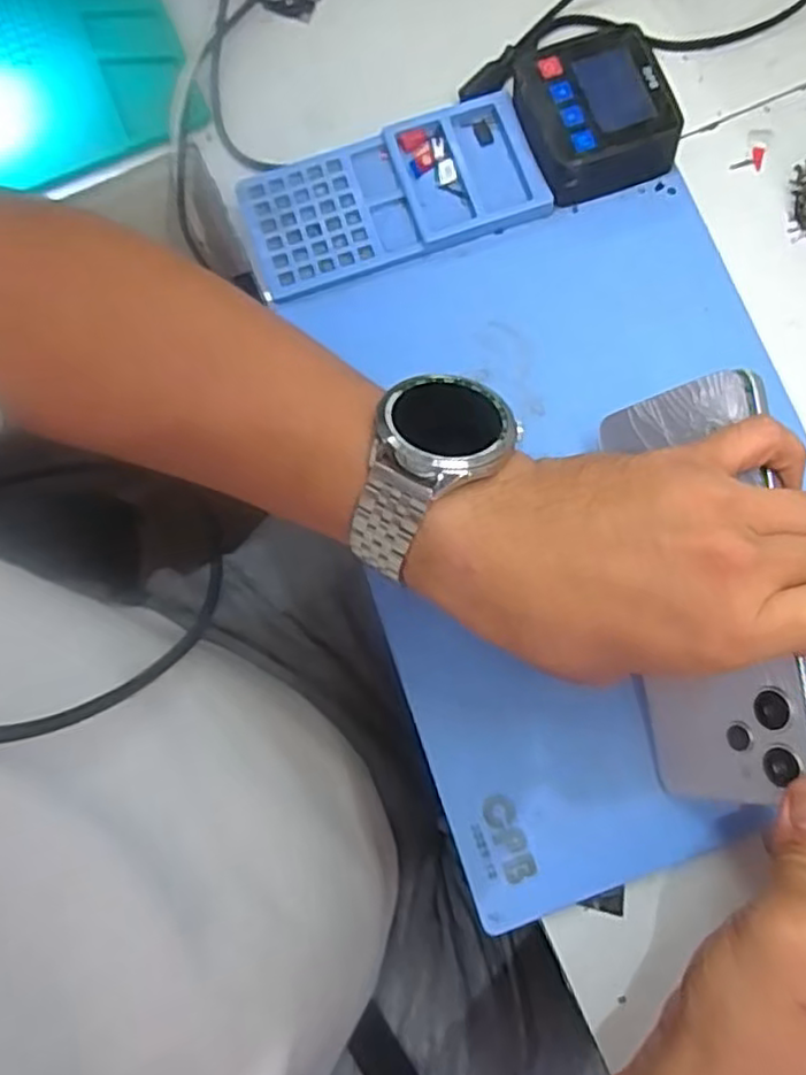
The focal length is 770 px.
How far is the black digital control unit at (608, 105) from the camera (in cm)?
39.1
